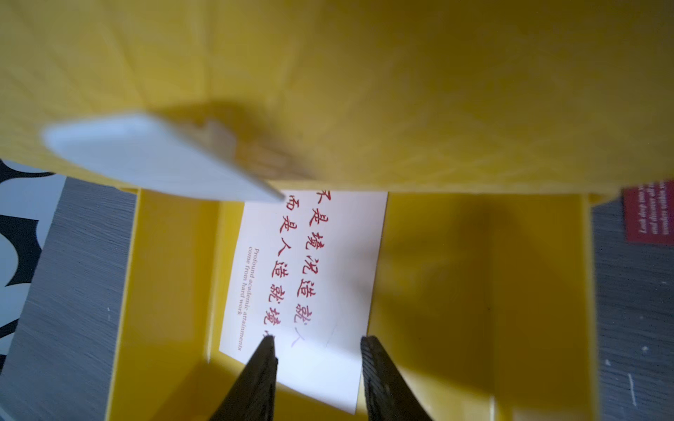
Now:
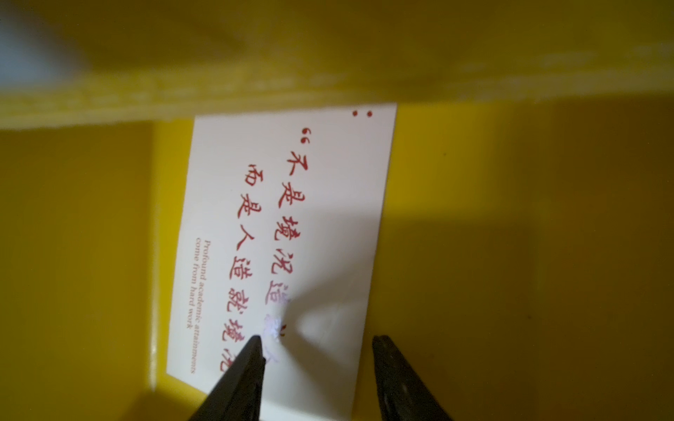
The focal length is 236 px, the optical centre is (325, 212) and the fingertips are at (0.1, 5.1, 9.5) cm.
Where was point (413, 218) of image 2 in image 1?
[402, 247]
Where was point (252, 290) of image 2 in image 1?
[288, 285]
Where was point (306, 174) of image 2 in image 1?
[330, 202]
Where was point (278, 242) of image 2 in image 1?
[308, 251]
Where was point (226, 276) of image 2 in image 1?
[269, 275]
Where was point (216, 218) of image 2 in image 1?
[264, 232]
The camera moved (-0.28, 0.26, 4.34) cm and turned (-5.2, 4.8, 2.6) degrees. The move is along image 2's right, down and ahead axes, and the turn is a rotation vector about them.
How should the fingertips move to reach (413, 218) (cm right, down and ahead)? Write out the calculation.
Same point in image 1: (402, 247)
Lens distortion: small
Without the rotation = (402, 247) rotated by (5.2, -4.8, -2.6) degrees = (381, 222)
Disparity in x = 381 - 413 = -32 px
Pixels from centre = 381 - 325 = 56 px
Depth = (focal length * move right - pixels from centre * move ahead) / disparity = (236 * (-0.28) - 56 * 4.34) / (-32) = (-66.08 - 243.04) / (-32) = -309.12 / (-32) = 9.7 cm
Right of the camera = (x - centre x) * depth / focal length = (413 - 325) * 9.7 / 236 = 3.6 cm
Down from the camera = (y - centre y) * depth / focal length = (218 - 212) * 9.7 / 236 = 0.2 cm
From the fingertips = (right, down, depth) - fingertips = (3.6, 0.2, 9.7) - (0.1, 5.1, 9.5) = (3.5, -4.9, 0.2) cm
Between the fingers? no
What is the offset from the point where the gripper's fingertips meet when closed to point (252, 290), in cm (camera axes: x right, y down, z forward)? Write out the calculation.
Same point in image 1: (288, 285)
Lens distortion: small, but non-square pixels can throw off triangulation
Depth: about 11.3 cm
Right of the camera: about -3.4 cm
Down from the camera: about 3.5 cm
From the fingertips = (right, down, depth) - fingertips = (-3.4, 3.5, 11.3) - (0.1, 5.1, 9.5) = (-3.5, -1.6, 1.8) cm
Between the fingers? no
